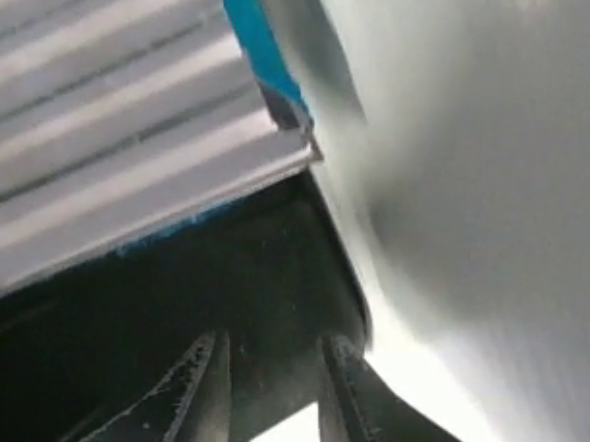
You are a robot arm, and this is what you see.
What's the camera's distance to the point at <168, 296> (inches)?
6.3

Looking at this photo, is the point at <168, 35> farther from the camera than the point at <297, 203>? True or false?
false

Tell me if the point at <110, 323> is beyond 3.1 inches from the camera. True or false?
true

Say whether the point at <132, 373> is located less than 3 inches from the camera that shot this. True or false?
false

